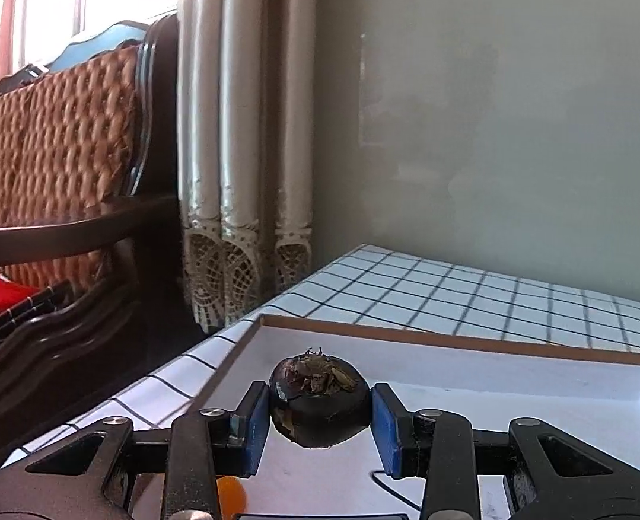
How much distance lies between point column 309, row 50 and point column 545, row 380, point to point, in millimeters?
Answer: approx. 536 mm
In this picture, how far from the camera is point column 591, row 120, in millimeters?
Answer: approx. 496 mm
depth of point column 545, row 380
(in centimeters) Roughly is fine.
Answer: approx. 30 cm
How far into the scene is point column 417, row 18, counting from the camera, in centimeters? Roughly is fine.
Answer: approx. 58 cm
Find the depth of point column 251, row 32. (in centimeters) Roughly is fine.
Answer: approx. 56 cm
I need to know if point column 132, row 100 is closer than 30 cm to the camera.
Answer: no
